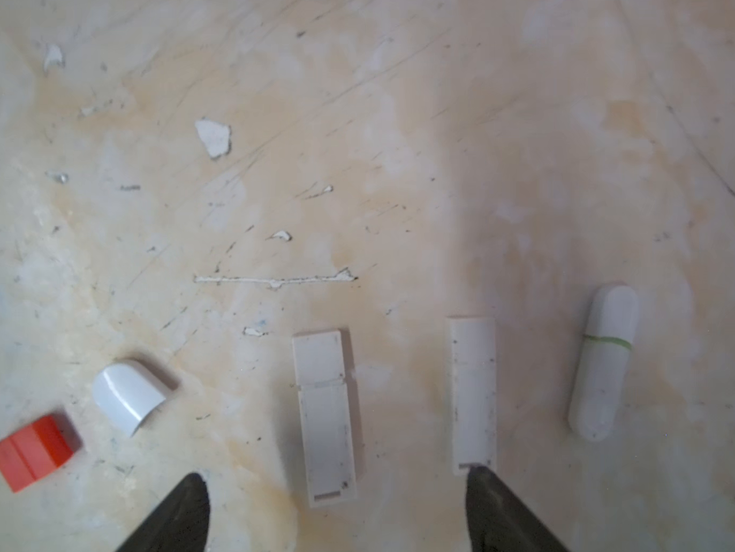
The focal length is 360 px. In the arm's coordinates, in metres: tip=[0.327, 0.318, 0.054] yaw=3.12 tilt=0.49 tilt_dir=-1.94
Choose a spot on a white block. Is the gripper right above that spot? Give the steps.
White block: pixel (317, 349)
Spot straight below the gripper: (318, 429)
Gap right in the image: about -0.002 m
Gap up in the image: about 0.028 m
Image right, in the arm's axes = (cos(yaw), sin(yaw)) = (cos(3.12), sin(3.12)) = (-1.000, 0.022)
Image up, in the arm's axes = (-sin(yaw), cos(yaw)) = (-0.022, -1.000)
Move = gap right * image right + gap up * image up = -0.002 * (-1.000, 0.022) + 0.028 * (-0.022, -1.000) = (0.001, -0.028) m
Target = tip + move = (0.327, 0.318) + (0.001, -0.028) = (0.328, 0.290) m
Length of the move = sqrt(0.001^2 + (-0.028)^2) = 0.028 m
Lined up (within 0.02 m)? 0.028 >= 0.02, so no
